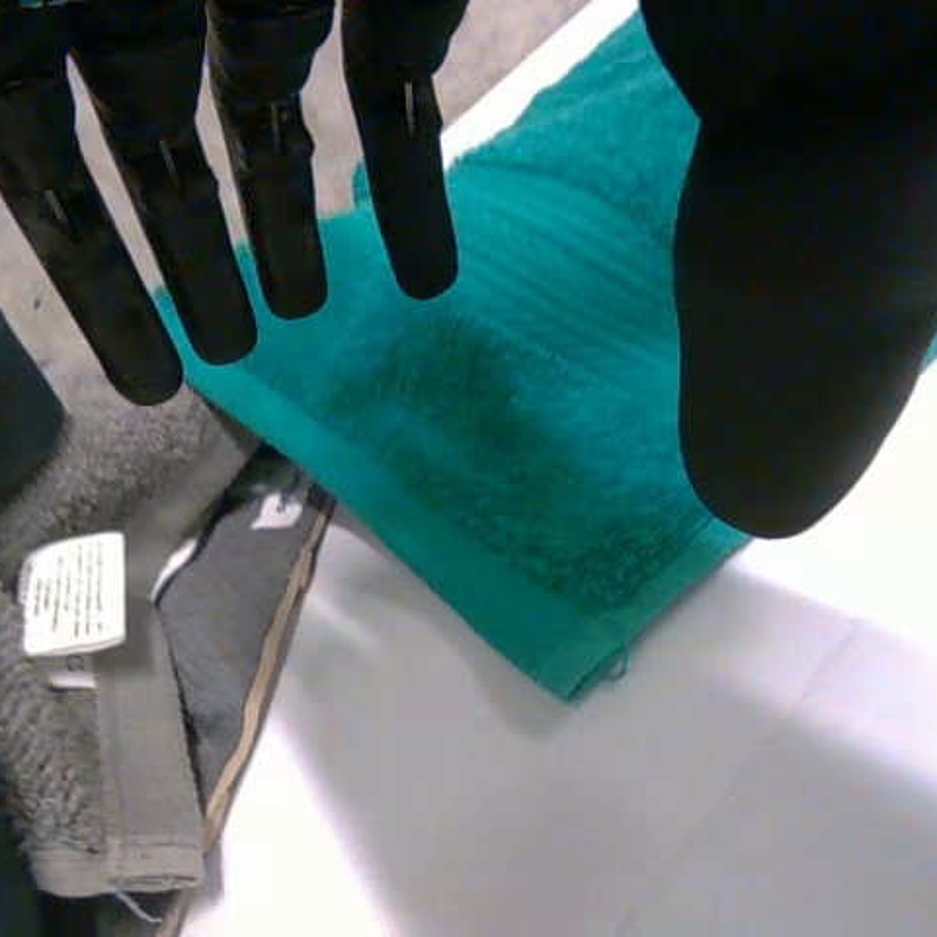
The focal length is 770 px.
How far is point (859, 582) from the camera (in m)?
0.13
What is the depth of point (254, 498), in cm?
26.5
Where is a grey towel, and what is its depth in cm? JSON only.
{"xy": [143, 781], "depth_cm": 16.9}
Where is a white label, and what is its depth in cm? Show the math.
Position in the image: (75, 596)
Endpoints: (16, 599), (125, 591)
Span in pixels = sqrt((125 - 16)**2 + (599 - 591)**2) = 109 px
Real span ~ 2.7 cm
Distance from the camera = focal length * real span / span in pixels = 770 * 2.7 / 109 = 19.1 cm
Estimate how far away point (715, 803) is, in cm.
11.4
